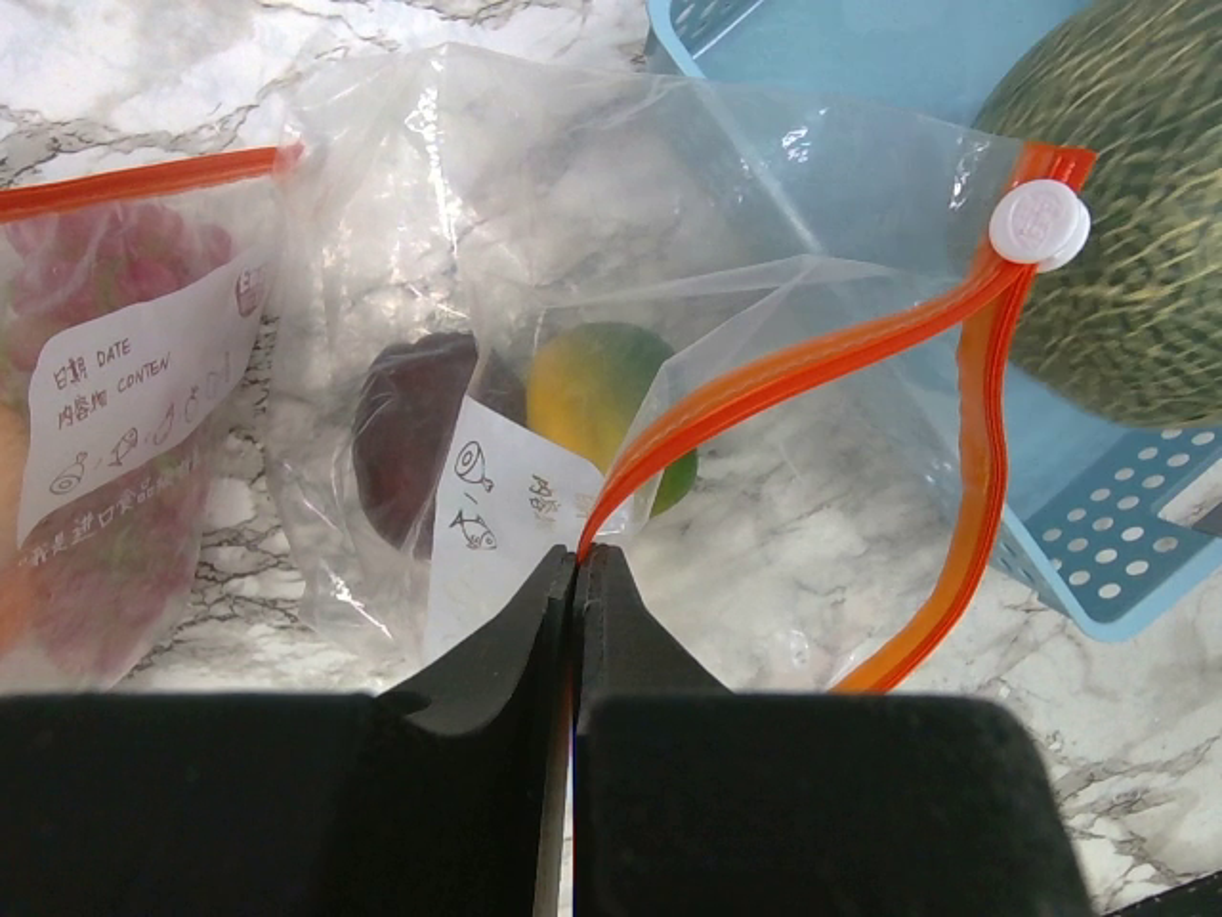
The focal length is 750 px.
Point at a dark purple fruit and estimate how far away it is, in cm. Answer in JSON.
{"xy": [417, 381], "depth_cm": 31.1}
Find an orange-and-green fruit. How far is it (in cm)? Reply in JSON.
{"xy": [592, 373], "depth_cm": 27.9}
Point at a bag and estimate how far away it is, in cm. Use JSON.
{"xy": [138, 268], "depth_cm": 20.9}
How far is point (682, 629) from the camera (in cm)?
35.1
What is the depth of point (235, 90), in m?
0.290
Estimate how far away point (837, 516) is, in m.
0.352
